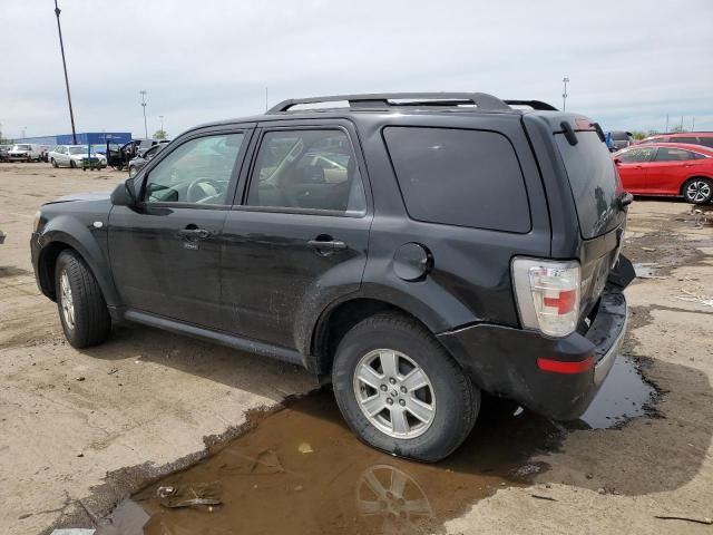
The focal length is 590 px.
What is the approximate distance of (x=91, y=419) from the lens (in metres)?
3.63

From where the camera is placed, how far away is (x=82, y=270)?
15.2 ft

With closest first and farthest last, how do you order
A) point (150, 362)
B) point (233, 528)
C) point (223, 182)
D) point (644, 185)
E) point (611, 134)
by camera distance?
1. point (233, 528)
2. point (223, 182)
3. point (150, 362)
4. point (644, 185)
5. point (611, 134)

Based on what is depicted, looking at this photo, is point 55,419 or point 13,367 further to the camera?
point 13,367

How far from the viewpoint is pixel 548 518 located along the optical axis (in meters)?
2.67

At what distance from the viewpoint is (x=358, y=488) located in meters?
2.93

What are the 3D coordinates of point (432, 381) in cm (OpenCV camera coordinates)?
(38, 57, 294)

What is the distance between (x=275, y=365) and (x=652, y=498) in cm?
266

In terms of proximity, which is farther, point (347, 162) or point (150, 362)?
point (150, 362)

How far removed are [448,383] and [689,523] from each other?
122cm

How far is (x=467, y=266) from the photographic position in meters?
2.74

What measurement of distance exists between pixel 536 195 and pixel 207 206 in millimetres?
2152

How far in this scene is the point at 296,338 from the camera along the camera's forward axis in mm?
3441

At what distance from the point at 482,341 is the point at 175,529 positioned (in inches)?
64.7

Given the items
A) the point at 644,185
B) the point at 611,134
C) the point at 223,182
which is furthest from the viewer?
the point at 611,134

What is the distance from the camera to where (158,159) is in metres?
4.21

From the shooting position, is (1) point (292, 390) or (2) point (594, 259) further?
(1) point (292, 390)

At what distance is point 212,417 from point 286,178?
1.56 m

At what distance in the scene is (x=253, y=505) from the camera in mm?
2822

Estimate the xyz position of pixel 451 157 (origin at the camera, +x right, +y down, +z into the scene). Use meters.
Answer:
(0.47, -0.54, 2.89)

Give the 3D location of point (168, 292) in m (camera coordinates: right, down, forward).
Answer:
(-1.31, 0.17, 4.09)

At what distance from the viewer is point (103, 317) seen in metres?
4.68

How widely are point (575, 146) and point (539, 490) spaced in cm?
172
